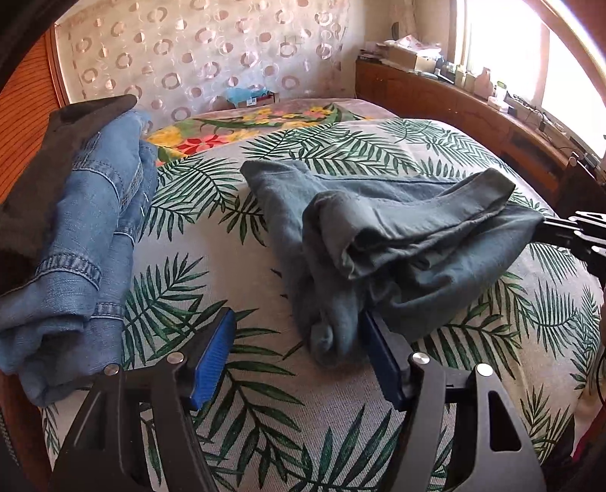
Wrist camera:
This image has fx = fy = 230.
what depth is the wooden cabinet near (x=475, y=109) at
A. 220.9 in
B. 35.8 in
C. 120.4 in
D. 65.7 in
B
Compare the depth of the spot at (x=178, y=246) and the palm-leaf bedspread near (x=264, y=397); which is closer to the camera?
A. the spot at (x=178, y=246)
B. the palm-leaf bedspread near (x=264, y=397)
B
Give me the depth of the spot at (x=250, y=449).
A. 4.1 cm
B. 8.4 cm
B
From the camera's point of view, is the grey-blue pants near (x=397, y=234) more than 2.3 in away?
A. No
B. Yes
B
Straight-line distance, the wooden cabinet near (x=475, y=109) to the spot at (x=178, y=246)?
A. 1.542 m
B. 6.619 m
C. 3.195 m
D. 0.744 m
A
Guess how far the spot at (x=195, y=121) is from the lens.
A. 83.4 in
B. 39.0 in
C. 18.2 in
B
